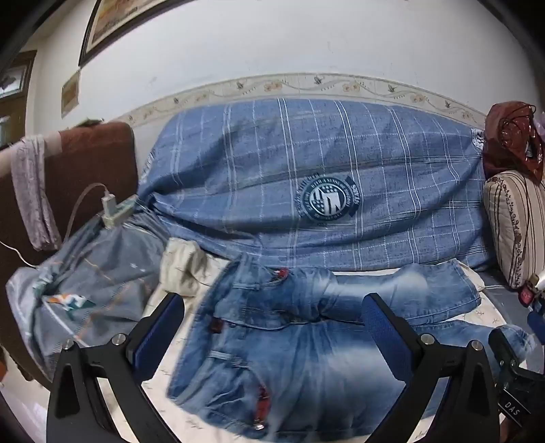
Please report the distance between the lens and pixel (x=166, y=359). That's 27.6 centimeters.
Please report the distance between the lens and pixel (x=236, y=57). That's 60.2 centimeters.
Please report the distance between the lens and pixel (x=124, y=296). That's 31.9 centimeters.
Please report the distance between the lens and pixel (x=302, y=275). That's 39.2 centimeters.
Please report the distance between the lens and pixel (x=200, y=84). That's 66.7 centimeters.
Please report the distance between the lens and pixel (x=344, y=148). That's 46.7 centimeters.
